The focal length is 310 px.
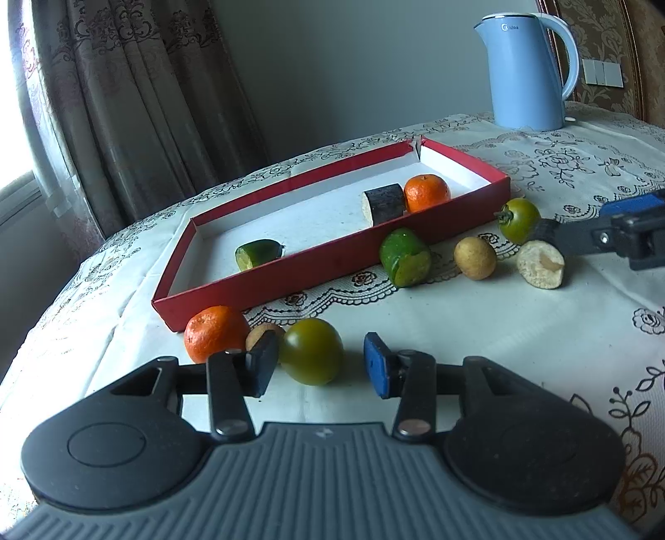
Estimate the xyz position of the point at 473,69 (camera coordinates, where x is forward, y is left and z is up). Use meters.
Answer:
(0.856, -0.535, 0.698)

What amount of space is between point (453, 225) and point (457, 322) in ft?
0.301

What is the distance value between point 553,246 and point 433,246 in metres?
0.101

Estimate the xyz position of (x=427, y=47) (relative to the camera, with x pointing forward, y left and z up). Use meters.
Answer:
(0.866, -0.370, 0.771)

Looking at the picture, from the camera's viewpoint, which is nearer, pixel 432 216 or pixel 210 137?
pixel 432 216

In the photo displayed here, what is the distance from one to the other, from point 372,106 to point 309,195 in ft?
2.891

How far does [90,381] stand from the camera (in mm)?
202

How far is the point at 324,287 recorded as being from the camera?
22.9 cm

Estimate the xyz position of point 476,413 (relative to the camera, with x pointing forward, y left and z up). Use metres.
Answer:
(0.060, -0.036, -0.035)

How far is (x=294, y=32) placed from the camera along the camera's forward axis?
0.963 meters

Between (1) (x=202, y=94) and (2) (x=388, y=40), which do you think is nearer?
(2) (x=388, y=40)

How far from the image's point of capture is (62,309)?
0.355 metres

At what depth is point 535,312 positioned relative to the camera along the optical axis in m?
0.147

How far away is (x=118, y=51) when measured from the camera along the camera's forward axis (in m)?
0.597

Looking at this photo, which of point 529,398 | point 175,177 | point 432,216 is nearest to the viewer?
point 529,398

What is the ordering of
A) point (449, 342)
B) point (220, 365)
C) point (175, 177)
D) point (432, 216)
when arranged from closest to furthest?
point (220, 365) → point (449, 342) → point (432, 216) → point (175, 177)

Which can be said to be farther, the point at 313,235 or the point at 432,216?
the point at 313,235

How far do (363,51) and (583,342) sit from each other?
1172mm

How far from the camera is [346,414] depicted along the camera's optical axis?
136 mm

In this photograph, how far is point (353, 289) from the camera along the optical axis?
21.9 cm

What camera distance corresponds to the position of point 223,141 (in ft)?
3.671

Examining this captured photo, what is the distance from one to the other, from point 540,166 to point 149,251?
55.8 cm

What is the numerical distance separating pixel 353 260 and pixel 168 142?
2.808 ft
